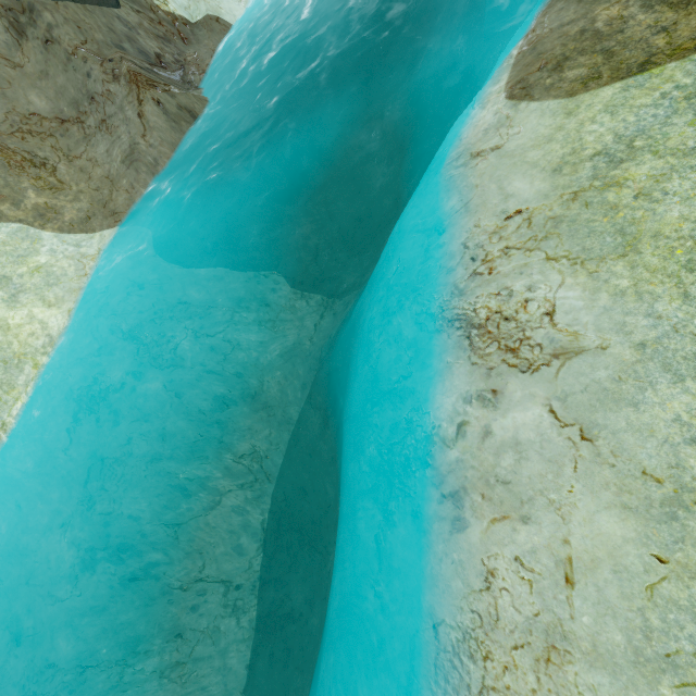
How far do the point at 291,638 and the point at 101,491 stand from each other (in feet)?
23.9

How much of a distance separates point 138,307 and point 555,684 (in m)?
13.6

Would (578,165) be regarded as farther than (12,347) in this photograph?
No

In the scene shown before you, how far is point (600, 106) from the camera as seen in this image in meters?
5.12

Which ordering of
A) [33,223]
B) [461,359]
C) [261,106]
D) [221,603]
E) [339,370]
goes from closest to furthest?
[461,359]
[339,370]
[221,603]
[33,223]
[261,106]

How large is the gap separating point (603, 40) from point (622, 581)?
7.55m

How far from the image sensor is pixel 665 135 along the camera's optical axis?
14.8 feet

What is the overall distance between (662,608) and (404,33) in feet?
63.1

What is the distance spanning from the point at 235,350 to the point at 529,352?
1004cm

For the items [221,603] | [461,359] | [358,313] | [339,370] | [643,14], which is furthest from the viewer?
[221,603]

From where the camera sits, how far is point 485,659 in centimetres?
360

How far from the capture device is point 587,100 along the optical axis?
5.27 m

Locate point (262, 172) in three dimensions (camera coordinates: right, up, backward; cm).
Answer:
(-358, 736, -1458)

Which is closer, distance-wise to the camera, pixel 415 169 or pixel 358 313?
pixel 358 313

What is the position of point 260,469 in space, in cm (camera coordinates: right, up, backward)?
(-309, -428, -1227)

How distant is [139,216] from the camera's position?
505 inches

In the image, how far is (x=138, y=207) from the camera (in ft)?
42.0

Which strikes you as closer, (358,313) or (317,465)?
(358,313)

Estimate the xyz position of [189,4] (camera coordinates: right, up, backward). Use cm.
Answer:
(-678, 1470, -1491)

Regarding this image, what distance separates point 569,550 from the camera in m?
3.46

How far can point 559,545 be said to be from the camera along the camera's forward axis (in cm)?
352

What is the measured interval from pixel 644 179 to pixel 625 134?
2.86 ft

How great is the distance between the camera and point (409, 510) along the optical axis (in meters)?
4.88
